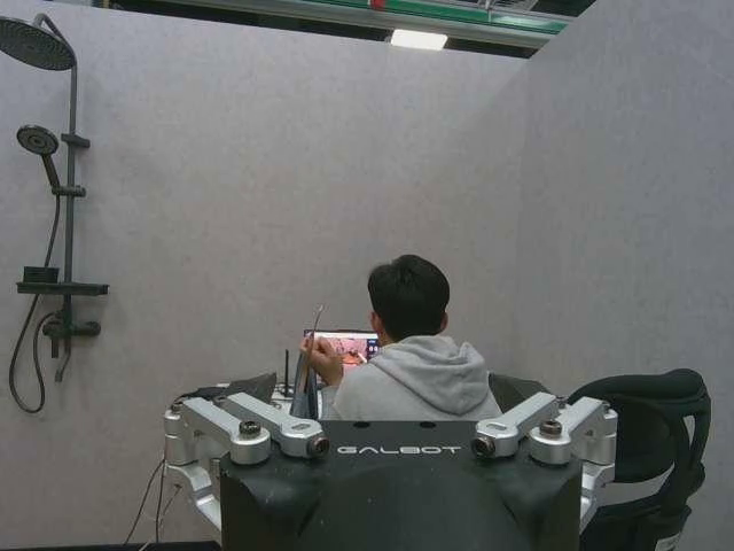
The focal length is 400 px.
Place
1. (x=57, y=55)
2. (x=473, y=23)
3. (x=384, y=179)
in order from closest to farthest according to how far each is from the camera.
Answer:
1. (x=57, y=55)
2. (x=384, y=179)
3. (x=473, y=23)

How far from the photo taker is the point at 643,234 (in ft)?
3.664

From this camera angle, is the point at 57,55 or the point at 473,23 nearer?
the point at 57,55

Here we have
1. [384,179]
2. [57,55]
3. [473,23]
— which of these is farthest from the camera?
[473,23]

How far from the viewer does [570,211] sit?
1483 millimetres

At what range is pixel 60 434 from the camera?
159.7 cm

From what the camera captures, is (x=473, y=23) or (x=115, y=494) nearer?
(x=115, y=494)

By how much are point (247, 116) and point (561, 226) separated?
4.436 feet

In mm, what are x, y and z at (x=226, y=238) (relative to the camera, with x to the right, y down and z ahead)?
(-591, -90, 1683)

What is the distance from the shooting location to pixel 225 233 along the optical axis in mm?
1682

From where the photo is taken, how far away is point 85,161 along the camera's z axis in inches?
62.41

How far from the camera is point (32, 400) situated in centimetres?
157.7

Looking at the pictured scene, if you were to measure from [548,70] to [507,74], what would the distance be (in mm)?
222

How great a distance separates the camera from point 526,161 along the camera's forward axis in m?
1.855

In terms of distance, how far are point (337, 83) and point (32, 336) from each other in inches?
64.15

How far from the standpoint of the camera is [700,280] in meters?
0.938

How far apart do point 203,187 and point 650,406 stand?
1626 mm

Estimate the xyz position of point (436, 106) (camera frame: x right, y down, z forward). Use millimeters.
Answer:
(318, -700, 1824)

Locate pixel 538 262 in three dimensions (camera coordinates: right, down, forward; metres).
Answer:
(0.730, 0.012, 1.696)

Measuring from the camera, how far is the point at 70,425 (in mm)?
1602

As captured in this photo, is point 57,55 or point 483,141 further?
point 483,141

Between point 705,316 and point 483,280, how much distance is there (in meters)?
0.991

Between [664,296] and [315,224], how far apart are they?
4.098 feet
